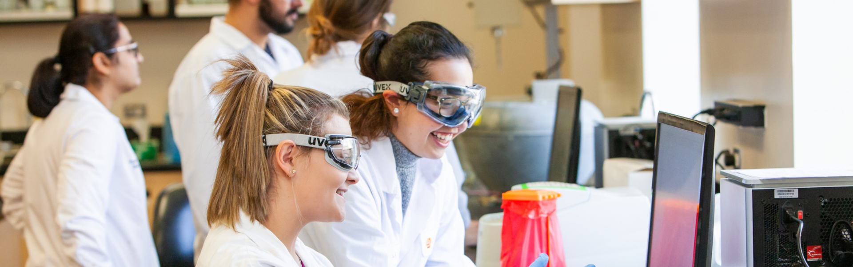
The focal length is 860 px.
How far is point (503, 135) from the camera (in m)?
3.163
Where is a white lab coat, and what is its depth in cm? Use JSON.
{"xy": [206, 106], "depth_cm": 251.4}
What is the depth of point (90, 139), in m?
2.495
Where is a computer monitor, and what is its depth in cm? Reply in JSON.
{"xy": [565, 136], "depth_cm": 259.5}
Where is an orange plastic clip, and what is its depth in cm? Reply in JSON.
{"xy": [530, 194], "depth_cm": 191.8}
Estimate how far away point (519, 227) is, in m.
1.928
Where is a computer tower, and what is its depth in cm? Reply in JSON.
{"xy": [623, 141], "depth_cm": 271.7}
